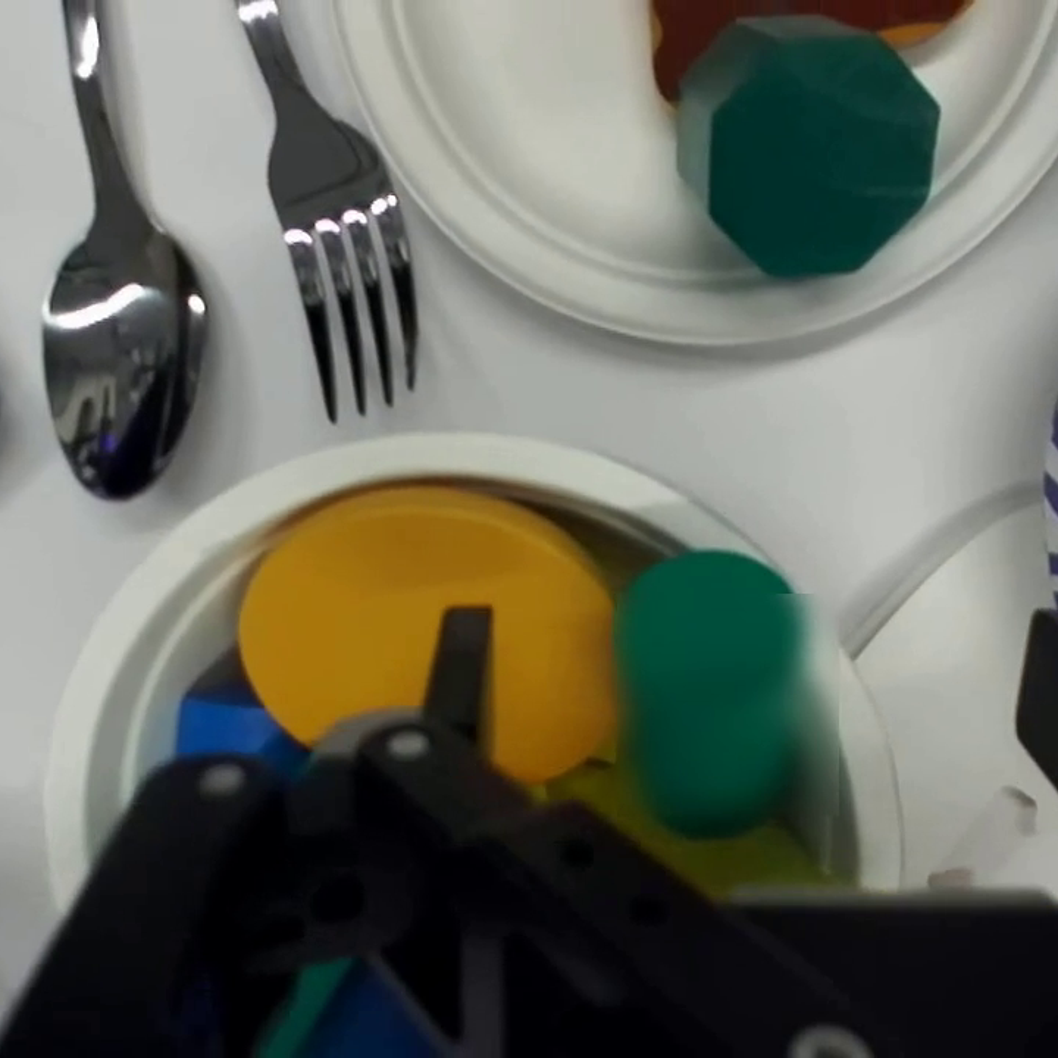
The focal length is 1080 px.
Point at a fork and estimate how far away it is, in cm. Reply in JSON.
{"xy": [334, 196], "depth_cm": 22.3}
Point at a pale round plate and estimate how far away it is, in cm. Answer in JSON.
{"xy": [517, 115], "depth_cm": 21.7}
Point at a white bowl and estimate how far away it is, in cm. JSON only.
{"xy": [165, 626], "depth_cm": 19.6}
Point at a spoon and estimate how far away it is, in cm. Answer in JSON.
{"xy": [125, 306], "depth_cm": 21.6}
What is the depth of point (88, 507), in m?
0.245
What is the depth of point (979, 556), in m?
0.227
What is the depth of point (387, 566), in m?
0.183
